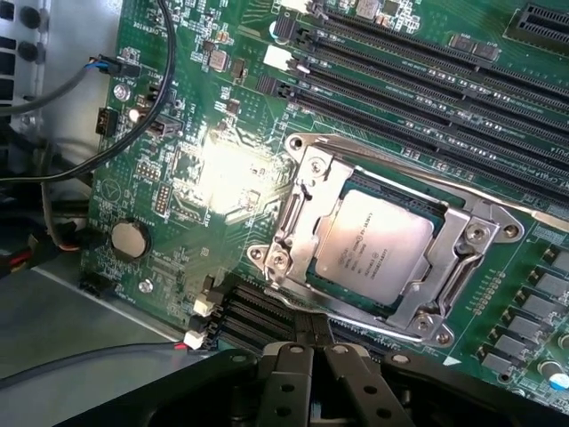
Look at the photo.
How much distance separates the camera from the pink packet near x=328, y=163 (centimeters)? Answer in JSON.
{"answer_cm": null}
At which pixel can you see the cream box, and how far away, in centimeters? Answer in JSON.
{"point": null, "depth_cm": null}
Find the depth of the metal retention bracket near x=297, y=190. [centimeters] Answer in JSON.
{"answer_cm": 15.1}
Check whether the distance from the camera to the green motherboard near x=156, y=267 exceeds 8.1 cm. Answer in JSON.
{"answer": true}
